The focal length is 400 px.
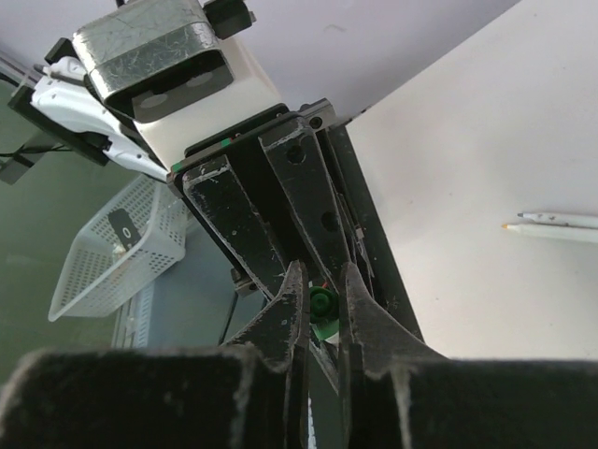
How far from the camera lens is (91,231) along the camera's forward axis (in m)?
1.001

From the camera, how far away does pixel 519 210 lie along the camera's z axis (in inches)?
16.76

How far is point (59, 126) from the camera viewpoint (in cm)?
45.1

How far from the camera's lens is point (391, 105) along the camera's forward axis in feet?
2.134

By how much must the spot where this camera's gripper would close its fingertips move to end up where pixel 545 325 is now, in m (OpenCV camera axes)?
(0.219, 0.078, 0.207)

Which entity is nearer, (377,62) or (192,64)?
(192,64)

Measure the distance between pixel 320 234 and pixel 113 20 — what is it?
0.344 ft

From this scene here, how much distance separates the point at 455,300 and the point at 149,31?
15.54 inches

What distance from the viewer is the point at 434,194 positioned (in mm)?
511

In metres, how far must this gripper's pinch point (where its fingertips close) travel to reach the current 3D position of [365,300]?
0.046

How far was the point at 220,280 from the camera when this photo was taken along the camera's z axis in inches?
28.57

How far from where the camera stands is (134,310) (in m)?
0.871

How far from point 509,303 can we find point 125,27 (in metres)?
0.396

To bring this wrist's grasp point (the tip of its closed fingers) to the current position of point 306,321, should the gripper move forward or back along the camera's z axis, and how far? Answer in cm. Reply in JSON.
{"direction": "back", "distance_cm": 5.7}

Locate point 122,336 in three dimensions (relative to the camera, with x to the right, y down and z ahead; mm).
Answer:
(-358, 229, 851)

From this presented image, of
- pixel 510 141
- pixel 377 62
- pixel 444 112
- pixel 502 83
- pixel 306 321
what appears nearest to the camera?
pixel 306 321

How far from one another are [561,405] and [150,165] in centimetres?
50.9

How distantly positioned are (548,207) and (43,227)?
1.183 metres

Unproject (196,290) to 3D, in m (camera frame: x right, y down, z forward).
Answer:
(-0.186, 0.121, 0.758)

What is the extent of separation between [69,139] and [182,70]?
390mm

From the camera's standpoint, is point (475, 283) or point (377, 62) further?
point (377, 62)

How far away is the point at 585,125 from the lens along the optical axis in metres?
0.419

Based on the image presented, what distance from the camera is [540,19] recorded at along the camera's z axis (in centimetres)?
53.1

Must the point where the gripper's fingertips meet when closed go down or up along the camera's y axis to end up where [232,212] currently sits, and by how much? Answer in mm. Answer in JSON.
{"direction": "up", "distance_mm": 22}

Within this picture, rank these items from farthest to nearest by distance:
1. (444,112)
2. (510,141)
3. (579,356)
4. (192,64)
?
1. (444,112)
2. (510,141)
3. (579,356)
4. (192,64)

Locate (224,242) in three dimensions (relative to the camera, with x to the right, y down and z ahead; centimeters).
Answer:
(-3.1, 0.8, 17.2)
